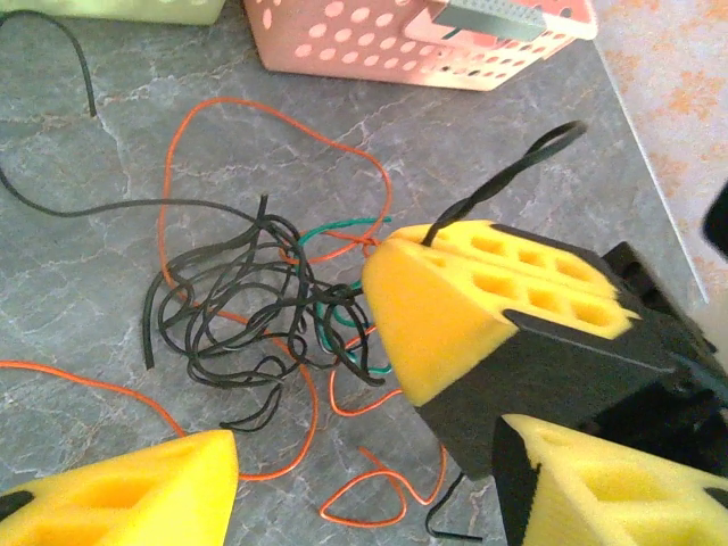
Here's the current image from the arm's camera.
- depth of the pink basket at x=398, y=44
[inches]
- 9.5 inches.
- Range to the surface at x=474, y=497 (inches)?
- 9.5 inches.
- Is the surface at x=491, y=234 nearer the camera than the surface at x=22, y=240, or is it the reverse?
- The surface at x=491, y=234.
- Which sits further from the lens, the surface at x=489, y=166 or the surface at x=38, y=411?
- The surface at x=489, y=166.
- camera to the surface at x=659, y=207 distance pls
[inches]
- 18.2 inches.
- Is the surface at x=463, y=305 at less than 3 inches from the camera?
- No.
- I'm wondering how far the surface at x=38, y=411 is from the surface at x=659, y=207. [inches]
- 21.1 inches.
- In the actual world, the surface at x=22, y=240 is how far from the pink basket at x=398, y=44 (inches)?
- 7.9 inches.
